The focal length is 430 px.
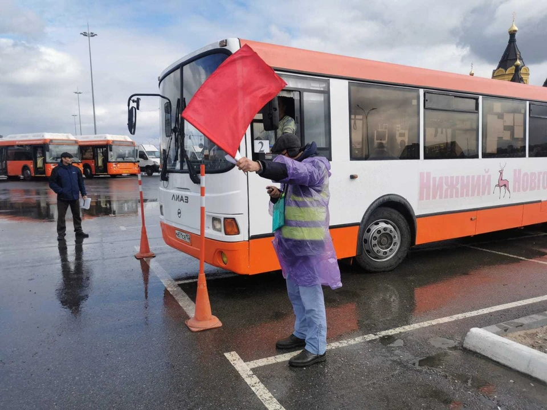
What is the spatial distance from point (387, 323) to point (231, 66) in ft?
9.61

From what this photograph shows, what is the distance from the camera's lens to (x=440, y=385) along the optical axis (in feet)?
10.4

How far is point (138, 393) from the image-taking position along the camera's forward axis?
3.11 m

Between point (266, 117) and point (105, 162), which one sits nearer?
point (266, 117)

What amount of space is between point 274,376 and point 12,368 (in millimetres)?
2154

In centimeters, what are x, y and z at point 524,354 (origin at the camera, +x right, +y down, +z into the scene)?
(194, 116, 331)

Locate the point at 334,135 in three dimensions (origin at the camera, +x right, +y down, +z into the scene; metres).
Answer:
(0.76, -0.87, 5.34)

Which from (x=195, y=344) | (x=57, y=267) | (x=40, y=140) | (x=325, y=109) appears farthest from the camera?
(x=40, y=140)

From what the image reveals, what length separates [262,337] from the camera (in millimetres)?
4059

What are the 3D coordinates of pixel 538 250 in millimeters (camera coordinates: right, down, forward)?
(4803, 820, 7746)

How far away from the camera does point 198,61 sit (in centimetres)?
501

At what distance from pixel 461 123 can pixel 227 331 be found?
16.0 feet

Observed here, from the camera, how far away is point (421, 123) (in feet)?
20.2

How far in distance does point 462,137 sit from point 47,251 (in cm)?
754

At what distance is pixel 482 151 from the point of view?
6965mm

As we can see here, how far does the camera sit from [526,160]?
7.80 m

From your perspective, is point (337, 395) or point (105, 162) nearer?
point (337, 395)

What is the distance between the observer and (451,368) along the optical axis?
343 centimetres

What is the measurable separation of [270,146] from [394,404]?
285 centimetres

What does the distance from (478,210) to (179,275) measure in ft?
15.9

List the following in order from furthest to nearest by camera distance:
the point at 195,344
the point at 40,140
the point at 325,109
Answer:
the point at 40,140, the point at 325,109, the point at 195,344

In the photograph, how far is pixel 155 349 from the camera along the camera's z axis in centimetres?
381

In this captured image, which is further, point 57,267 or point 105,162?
point 105,162
